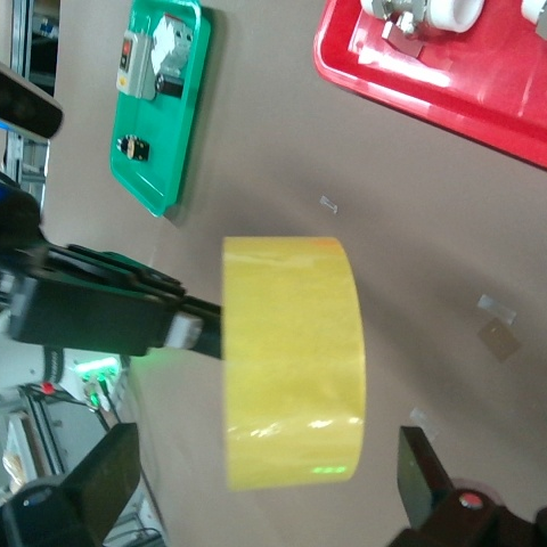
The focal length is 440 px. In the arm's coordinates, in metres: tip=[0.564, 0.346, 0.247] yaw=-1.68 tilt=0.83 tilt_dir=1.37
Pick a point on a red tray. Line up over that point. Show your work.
Red tray: at (496, 84)
Where the gripper would land: (311, 421)
Offset right in the picture ≈ -0.025 m, ignoring height (the point only appears right of the landing spot because of the viewpoint)
Offset up in the picture ≈ 0.198 m
Picture right, in the arm's axes = (cos(yaw), sin(yaw)) = (cos(-1.68), sin(-1.68)) = (-0.109, -0.994)
Picture up, in the arm's axes = (-sin(yaw), cos(yaw)) = (0.994, -0.109)
Move = offset right · picture right + offset up · picture up = -0.025 · (-0.109, -0.994) + 0.198 · (0.994, -0.109) = (0.200, 0.003) m
New position = tip + move = (0.564, 0.346) + (0.200, 0.003) = (0.764, 0.349) m
Length of the move = √(0.200² + 0.003²) = 0.200 m
Lined up before the move (within 0.02 m)? 0.200 ≥ 0.02, so no
